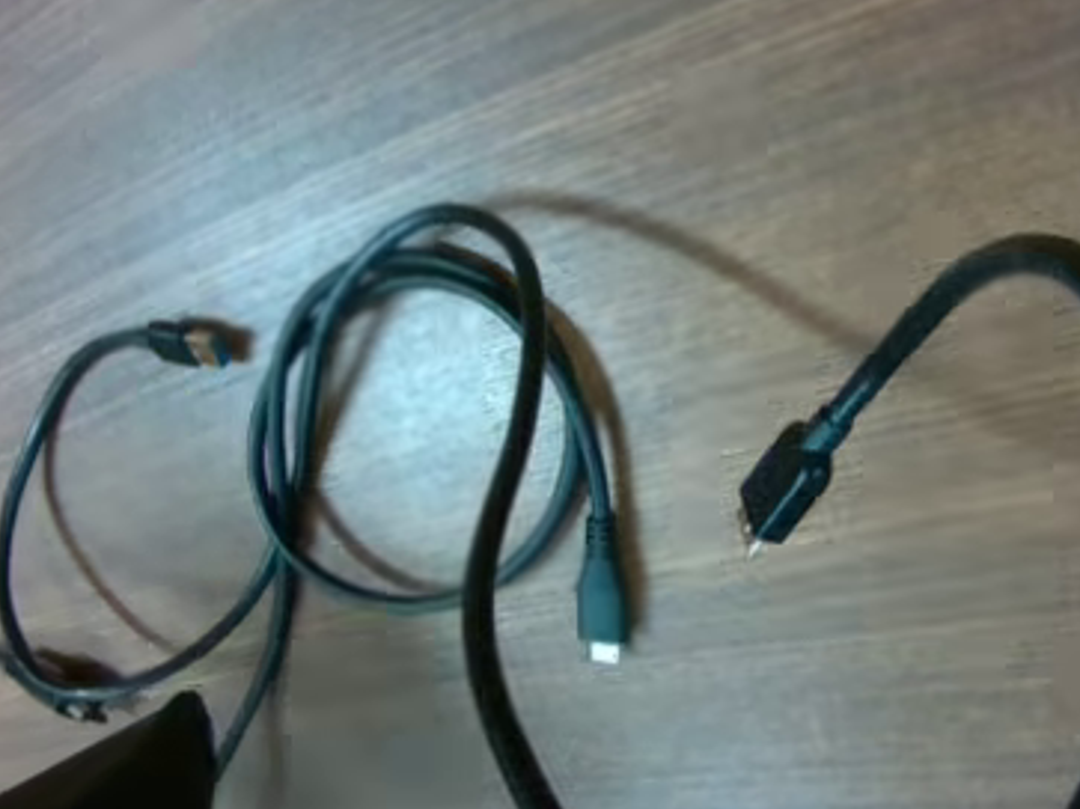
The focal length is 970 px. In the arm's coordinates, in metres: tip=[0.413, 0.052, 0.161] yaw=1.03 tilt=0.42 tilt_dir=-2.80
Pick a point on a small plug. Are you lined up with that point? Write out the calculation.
Small plug: pixel (602, 575)
Where the gripper would land: (881, 444)
Offset right in the image ~ -0.078 m
Offset up in the image ~ -0.045 m
Image right, in the arm's axes = (cos(yaw), sin(yaw)) = (cos(1.03), sin(1.03)) = (0.515, 0.857)
Image up, in the arm's axes = (-sin(yaw), cos(yaw)) = (-0.857, 0.515)
Move = offset right * image right + offset up * image up = -0.078 * (0.515, 0.857) + (-0.045) * (-0.857, 0.515) = (-0.002, -0.090) m
New position = tip + move = (0.413, 0.052) + (-0.002, -0.090) = (0.411, -0.038) m
Distance to move = sqrt((-0.002)**2 + (-0.090)**2) = 0.090 m
Lined up (within 0.02 m)? 0.090 >= 0.02, so no
